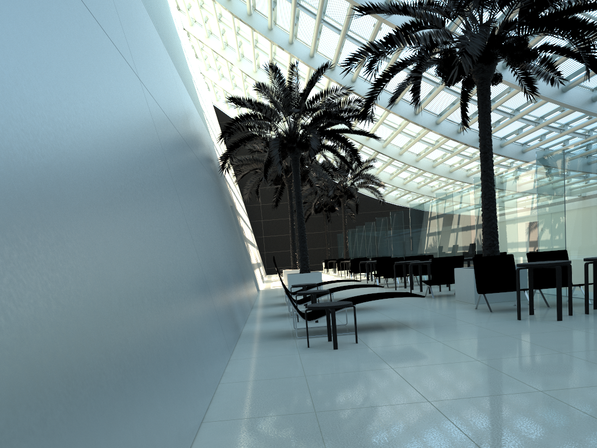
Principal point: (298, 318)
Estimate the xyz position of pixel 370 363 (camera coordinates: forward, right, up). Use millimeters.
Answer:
(5047, 715, -447)

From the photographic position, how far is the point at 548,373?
13.6 feet

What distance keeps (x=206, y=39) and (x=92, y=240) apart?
27.2 meters

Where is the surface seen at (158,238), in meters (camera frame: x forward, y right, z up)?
(4.05, -1.11, 0.63)

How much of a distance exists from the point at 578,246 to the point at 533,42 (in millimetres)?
7268

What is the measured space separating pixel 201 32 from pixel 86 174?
88.4ft

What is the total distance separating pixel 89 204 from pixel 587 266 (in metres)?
6.70

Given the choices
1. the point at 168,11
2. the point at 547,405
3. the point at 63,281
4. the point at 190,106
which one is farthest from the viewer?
the point at 168,11

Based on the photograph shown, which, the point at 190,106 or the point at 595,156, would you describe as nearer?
the point at 595,156

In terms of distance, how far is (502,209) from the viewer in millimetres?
11646

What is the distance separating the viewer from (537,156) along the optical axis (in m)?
9.07

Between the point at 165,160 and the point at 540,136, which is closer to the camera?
the point at 165,160

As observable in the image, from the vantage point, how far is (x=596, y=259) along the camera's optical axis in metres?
6.89

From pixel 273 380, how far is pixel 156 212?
180 cm

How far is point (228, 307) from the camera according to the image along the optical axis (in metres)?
7.33

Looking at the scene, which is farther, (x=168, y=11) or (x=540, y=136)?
(x=540, y=136)

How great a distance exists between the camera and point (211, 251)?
748 cm

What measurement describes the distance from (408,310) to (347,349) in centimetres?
369

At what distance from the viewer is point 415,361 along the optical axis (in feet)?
16.3

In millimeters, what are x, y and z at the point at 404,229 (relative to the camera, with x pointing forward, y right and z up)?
(20259, 4241, 3549)

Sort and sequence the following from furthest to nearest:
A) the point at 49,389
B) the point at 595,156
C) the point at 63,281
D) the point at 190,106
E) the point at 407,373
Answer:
the point at 190,106, the point at 595,156, the point at 407,373, the point at 63,281, the point at 49,389

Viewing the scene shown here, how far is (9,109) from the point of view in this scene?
201 cm

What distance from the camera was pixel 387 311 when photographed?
30.7 ft
